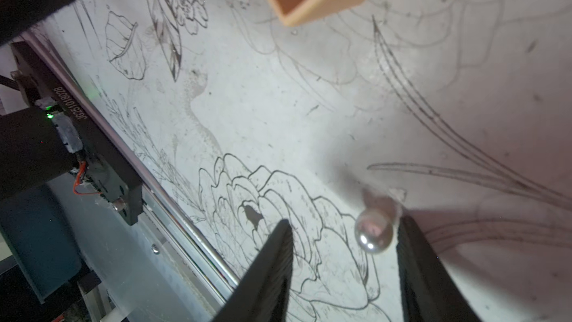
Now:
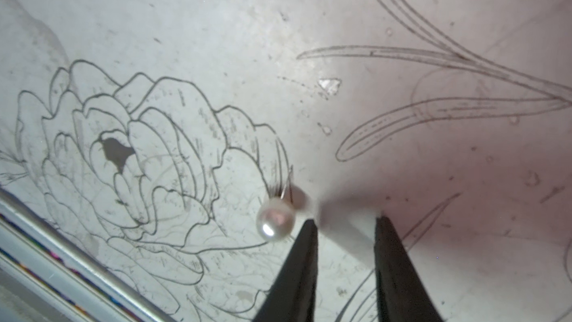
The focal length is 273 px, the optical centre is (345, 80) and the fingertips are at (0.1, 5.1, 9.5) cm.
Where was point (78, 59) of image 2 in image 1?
[227, 153]
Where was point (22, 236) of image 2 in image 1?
[205, 257]
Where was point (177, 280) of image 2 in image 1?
[298, 317]
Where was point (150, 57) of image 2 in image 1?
[267, 156]
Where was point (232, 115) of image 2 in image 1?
[324, 203]
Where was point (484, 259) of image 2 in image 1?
out of view
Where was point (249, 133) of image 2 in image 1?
[338, 219]
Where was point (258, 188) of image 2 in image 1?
[350, 263]
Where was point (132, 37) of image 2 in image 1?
[256, 142]
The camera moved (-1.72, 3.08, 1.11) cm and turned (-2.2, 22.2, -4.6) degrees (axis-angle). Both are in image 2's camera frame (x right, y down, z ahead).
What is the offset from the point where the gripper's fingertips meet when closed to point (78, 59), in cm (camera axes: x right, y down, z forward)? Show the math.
Same point in image 1: (227, 153)
Lens distortion: small, but non-square pixels can throw off triangulation
Depth by eye ≈ 9.9 cm
Right of the camera = (x − centre x) × depth / focal length = (78 − 345) × 9.9 / 273 = -9.7 cm
Down from the camera = (y − centre y) × depth / focal length = (59 − 80) × 9.9 / 273 = -0.8 cm
From the fingertips = (right, down, depth) − fingertips = (-9.7, -0.8, 9.9) − (0.1, 5.1, 9.5) = (-9.8, -5.9, 0.4) cm
Would closing now pinch that exact spot? no
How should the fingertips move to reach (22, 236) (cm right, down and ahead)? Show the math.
Same point in image 1: (205, 257)
Lens distortion: small, but non-square pixels can throw off triangulation
Depth by eye ≈ 14.5 cm
Right of the camera ≈ -17.2 cm
Down from the camera ≈ 7.8 cm
From the fingertips = (right, down, depth) − fingertips = (-17.2, 7.8, 14.5) − (0.1, 5.1, 9.5) = (-17.3, 2.7, 5.0) cm
Would closing now pinch that exact spot? no
